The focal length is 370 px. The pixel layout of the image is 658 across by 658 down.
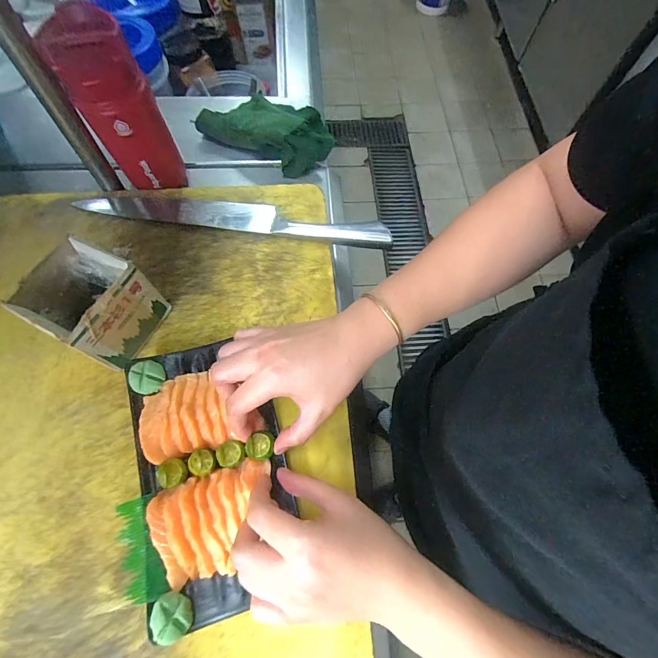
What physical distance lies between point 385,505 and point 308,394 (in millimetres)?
942

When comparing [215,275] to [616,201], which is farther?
[215,275]

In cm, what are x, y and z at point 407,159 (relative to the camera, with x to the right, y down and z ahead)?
(36.1, -77.5, 167.9)

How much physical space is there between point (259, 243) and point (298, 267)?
2.17 inches

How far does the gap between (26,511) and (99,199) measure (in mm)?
343

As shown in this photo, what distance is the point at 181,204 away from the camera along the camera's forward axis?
1.451 feet

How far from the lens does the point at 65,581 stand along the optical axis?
29.3 cm

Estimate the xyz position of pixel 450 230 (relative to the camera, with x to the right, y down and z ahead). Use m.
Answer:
(0.102, -0.083, 0.307)

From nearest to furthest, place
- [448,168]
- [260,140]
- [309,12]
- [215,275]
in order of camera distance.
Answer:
[215,275]
[260,140]
[309,12]
[448,168]

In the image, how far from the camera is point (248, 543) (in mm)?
241

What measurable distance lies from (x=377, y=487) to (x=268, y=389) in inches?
37.81

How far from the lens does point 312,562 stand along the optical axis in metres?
0.222

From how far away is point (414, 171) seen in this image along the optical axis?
1.606 meters

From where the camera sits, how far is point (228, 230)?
0.423 m

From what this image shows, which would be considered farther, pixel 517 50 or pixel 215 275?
pixel 517 50

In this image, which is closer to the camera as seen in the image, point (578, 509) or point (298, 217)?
point (578, 509)

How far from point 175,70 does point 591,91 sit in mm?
1772

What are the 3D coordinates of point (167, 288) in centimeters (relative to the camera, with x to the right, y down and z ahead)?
(-17.5, -4.4, 39.8)

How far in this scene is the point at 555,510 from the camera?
17.4 cm

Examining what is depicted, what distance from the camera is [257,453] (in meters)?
0.308

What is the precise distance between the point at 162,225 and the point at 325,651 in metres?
0.444

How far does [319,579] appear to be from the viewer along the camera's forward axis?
0.728ft

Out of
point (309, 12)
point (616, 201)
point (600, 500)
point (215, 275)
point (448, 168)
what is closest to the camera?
point (600, 500)
